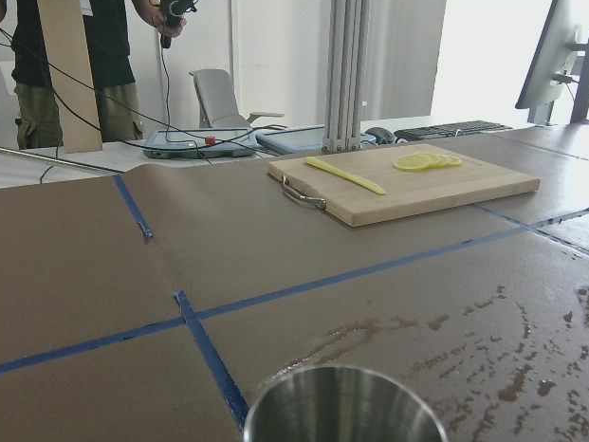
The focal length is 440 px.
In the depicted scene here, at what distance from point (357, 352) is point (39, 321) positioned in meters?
0.255

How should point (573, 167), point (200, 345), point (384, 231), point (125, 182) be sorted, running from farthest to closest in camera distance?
point (573, 167) → point (125, 182) → point (384, 231) → point (200, 345)

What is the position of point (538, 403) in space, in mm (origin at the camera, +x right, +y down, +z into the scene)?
(158, 119, 285)

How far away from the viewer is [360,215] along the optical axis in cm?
54.3

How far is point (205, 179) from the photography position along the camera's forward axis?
28.56 inches

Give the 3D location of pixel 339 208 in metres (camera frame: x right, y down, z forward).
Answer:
(0.057, -0.016, 0.565)

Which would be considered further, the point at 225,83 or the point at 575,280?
the point at 225,83

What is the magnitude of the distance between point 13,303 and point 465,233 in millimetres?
481

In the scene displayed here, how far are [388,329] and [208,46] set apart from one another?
244.6cm

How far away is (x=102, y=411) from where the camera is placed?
0.271m

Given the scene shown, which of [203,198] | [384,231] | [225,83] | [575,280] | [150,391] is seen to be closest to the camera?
[150,391]

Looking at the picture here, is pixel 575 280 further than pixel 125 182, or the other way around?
pixel 125 182

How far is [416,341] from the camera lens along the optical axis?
34.2cm

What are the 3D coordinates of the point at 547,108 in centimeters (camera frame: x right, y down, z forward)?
(69.9, -31.0, 122.0)

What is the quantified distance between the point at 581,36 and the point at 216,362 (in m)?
1.361

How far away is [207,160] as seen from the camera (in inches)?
44.71

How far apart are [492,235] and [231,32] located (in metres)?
2.335

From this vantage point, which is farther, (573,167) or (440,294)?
(573,167)

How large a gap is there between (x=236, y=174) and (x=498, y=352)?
528mm

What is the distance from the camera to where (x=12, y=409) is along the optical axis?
0.885 feet

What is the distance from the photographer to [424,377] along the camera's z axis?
306 mm

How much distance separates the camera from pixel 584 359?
0.326 metres

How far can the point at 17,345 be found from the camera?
0.326 m
